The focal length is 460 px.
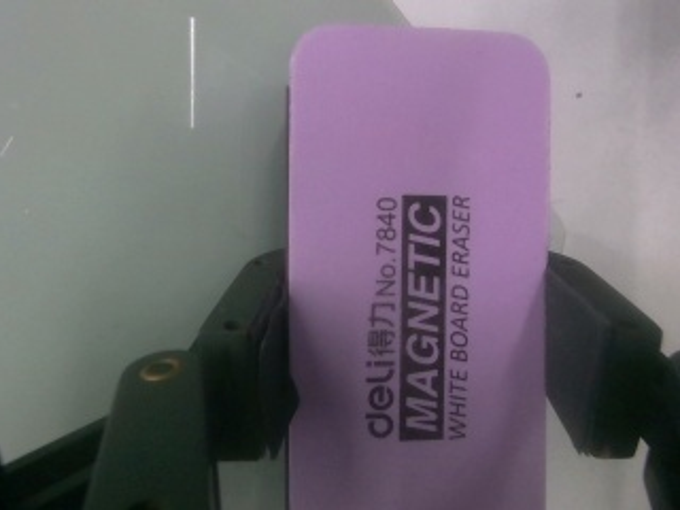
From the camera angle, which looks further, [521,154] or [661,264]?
[661,264]

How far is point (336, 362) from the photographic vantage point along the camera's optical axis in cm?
8.6

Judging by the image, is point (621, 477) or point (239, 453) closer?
point (239, 453)

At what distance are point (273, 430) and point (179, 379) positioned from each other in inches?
0.76

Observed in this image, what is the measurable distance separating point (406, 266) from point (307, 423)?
0.113ft

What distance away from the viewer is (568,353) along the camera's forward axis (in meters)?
0.077

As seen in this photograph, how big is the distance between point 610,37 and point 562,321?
0.238 m

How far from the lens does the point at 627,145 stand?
0.709 feet

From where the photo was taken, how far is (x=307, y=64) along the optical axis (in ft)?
0.277

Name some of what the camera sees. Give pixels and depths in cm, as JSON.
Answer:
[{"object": "purple eraser", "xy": [415, 266], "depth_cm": 8.6}]

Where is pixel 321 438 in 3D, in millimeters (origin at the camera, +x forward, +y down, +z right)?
(86, 34, -3)

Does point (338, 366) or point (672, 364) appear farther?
point (338, 366)

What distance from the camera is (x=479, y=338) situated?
86mm

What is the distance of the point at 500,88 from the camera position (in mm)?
85

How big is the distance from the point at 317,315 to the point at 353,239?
0.016 metres

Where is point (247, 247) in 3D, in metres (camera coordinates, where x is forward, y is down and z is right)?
(0.121, -0.002, -0.024)

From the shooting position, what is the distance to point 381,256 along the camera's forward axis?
85 mm

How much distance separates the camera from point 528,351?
86mm
